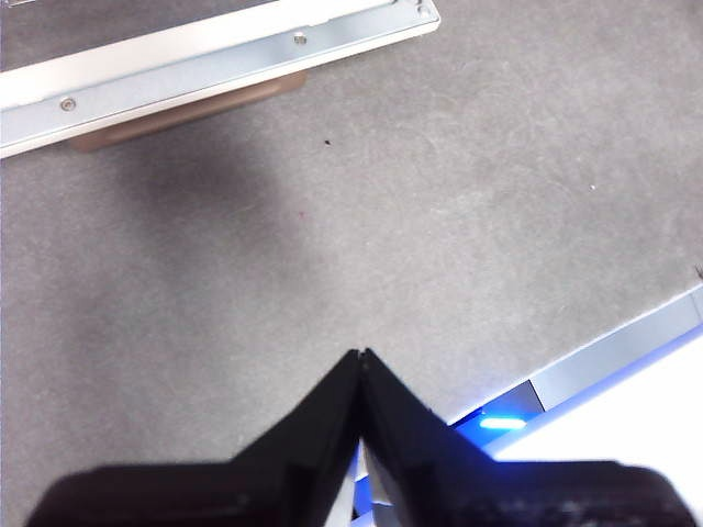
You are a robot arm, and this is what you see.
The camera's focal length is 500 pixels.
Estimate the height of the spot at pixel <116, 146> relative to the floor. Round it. ~0 centimetres
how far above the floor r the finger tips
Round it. ~16 centimetres
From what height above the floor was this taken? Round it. ~29 centimetres
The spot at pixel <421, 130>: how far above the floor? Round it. ~0 centimetres
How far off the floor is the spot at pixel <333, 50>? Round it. ~5 centimetres
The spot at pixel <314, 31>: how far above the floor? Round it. ~5 centimetres
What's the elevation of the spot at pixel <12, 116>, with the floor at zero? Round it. ~5 centimetres
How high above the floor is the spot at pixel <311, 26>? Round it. ~5 centimetres
